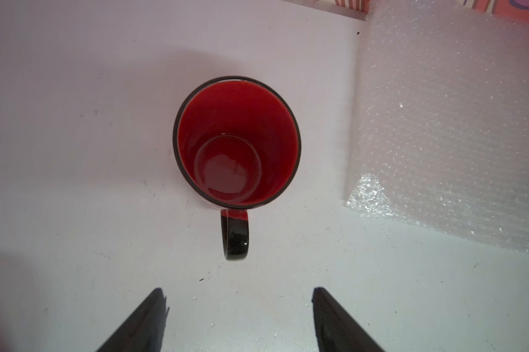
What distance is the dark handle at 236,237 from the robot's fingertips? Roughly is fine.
roughly 5 cm
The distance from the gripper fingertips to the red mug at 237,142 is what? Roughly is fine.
roughly 16 cm
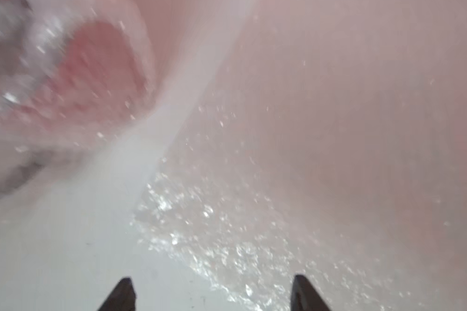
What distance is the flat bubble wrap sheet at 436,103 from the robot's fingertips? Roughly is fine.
roughly 19 cm
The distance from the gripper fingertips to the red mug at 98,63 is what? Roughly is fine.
roughly 12 cm
